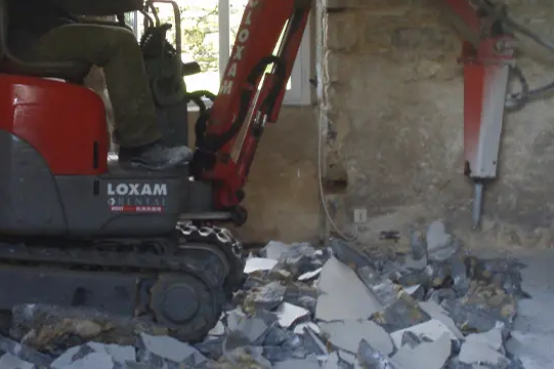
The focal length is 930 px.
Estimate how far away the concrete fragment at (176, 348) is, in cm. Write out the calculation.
Endpoints: (140, 335), (204, 360)
Actual size ≈ 26.4 cm
Apparent size = √((204 - 140)² + (360 - 335)²) = 69 px
Depth = focal length · actual size / apparent size = 930 · 26.4 / 69 = 355.8 cm
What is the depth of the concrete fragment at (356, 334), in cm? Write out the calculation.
Endpoints: (324, 335), (390, 337)
Actual size ≈ 26.5 cm
Apparent size = √((390 - 324)² + (337 - 335)²) = 66 px
Depth = focal length · actual size / apparent size = 930 · 26.5 / 66 = 373.4 cm
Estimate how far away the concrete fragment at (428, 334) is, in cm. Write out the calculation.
Endpoints: (391, 338), (452, 330)
Actual size ≈ 24.6 cm
Apparent size = √((452 - 391)² + (338 - 330)²) = 62 px
Depth = focal length · actual size / apparent size = 930 · 24.6 / 62 = 369.0 cm
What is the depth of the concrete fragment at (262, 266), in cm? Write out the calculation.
Endpoints: (244, 267), (277, 261)
Actual size ≈ 18.0 cm
Apparent size = √((277 - 244)² + (267 - 261)²) = 34 px
Depth = focal length · actual size / apparent size = 930 · 18.0 / 34 = 492.4 cm
